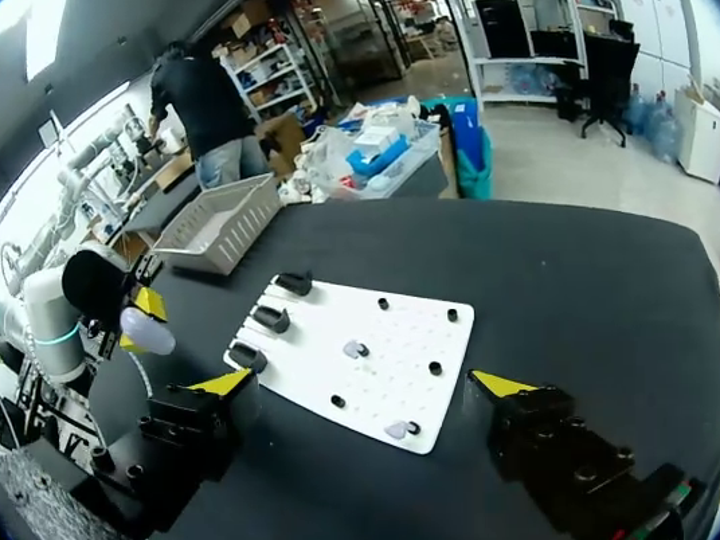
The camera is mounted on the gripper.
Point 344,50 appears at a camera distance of 3.85 m.
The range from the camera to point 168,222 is 1.10 m.
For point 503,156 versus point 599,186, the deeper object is point 503,156.
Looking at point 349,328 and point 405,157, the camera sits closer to point 349,328.
